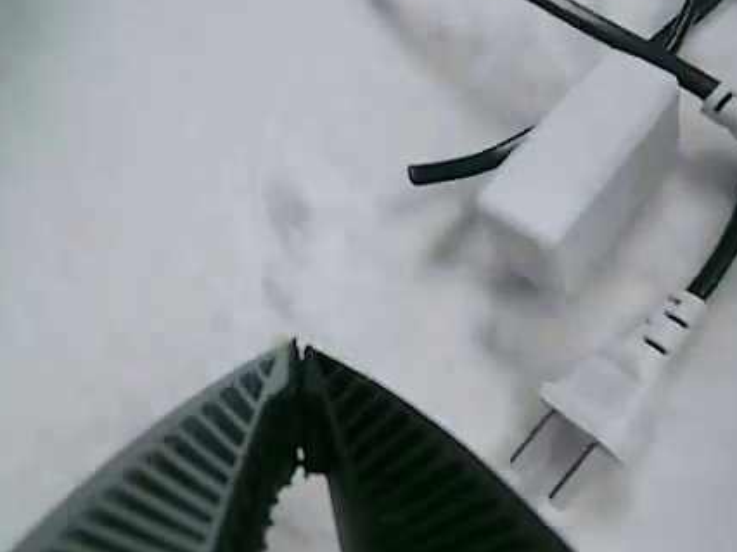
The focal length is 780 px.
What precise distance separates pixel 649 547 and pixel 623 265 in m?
0.054

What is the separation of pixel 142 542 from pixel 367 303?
9.6 centimetres

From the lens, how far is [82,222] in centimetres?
20.9

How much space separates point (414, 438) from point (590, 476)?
6.7cm

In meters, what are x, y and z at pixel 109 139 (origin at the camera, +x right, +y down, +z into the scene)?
(-0.071, -0.037, 0.211)

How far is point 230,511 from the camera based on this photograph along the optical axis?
0.314ft

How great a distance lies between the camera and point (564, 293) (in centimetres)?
16.5

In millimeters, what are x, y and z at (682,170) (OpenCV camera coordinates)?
(64, -22, 163)

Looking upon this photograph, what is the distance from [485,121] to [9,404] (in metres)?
0.143

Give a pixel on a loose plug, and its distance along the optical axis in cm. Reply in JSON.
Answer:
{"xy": [609, 398], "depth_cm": 15.5}

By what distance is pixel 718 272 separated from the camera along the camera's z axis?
155mm

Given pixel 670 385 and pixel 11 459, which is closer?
pixel 670 385

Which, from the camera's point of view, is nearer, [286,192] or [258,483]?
[258,483]

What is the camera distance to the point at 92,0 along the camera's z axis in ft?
0.725

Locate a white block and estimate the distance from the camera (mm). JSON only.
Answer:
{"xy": [578, 170], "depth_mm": 140}

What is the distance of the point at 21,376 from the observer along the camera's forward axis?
20.8 cm

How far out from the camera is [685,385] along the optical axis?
158 mm

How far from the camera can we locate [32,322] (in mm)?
210

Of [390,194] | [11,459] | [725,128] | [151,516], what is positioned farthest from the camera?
[11,459]
